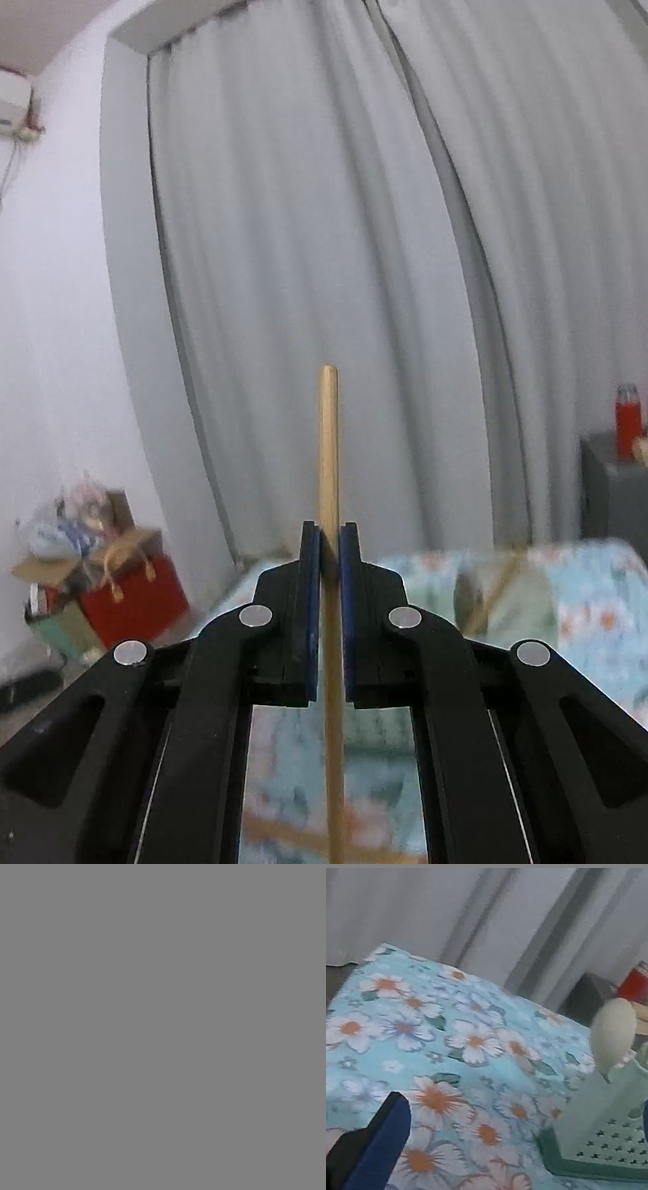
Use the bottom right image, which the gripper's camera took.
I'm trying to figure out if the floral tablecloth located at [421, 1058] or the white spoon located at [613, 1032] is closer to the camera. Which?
The white spoon.
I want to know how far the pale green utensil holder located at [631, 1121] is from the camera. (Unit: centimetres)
Approx. 29.7cm.
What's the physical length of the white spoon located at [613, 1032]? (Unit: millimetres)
Approx. 69mm.
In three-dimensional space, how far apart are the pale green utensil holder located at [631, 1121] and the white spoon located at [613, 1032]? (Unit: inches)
Approx. 3.4in.
